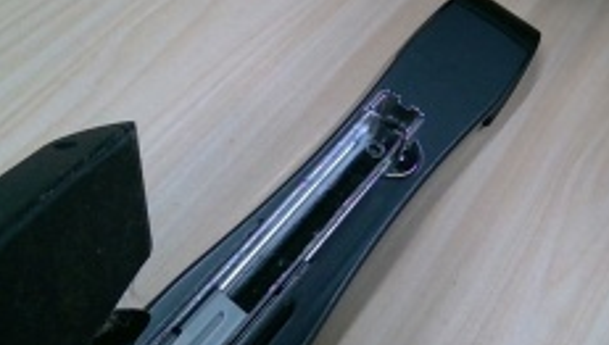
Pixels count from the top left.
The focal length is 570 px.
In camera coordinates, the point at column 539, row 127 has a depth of 247 mm.
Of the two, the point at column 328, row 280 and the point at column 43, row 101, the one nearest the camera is the point at column 328, row 280.
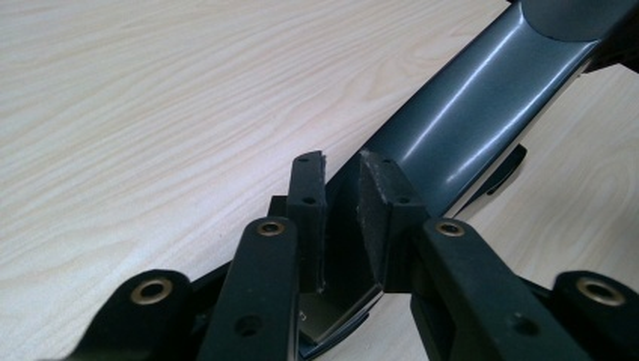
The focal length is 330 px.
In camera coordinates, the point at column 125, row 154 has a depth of 215 mm.
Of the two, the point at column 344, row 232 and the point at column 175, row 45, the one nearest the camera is the point at column 344, row 232.
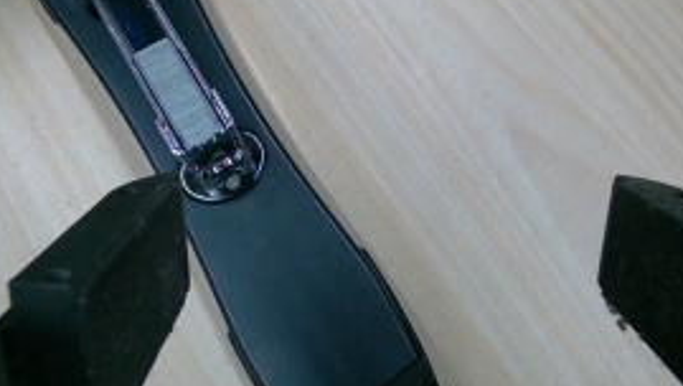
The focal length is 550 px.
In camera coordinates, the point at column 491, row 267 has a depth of 188 mm.
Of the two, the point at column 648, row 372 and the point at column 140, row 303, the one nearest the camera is the point at column 140, row 303.
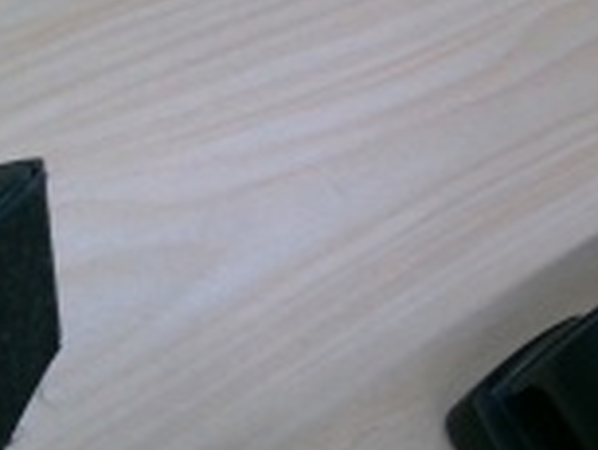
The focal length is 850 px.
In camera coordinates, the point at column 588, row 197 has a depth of 249 mm.
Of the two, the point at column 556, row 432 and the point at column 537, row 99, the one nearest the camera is the point at column 556, row 432.
